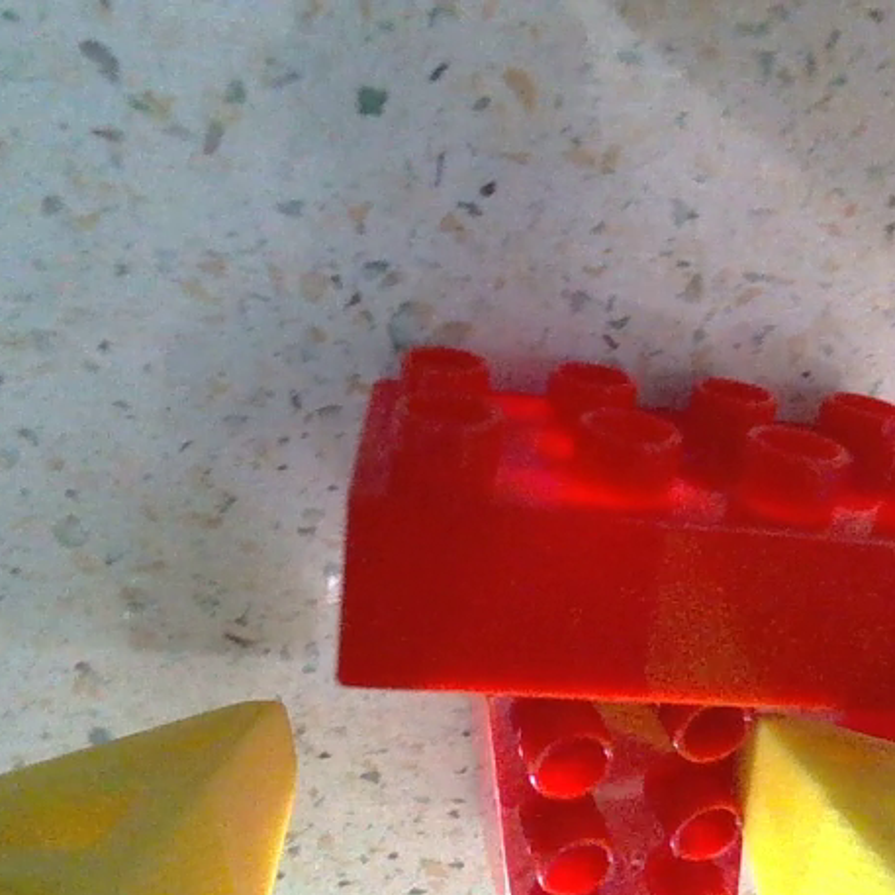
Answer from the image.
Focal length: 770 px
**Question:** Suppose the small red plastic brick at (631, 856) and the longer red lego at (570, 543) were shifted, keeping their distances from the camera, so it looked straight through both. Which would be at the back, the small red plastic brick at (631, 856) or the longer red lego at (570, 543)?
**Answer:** the small red plastic brick

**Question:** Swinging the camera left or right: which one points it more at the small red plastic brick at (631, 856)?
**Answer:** right

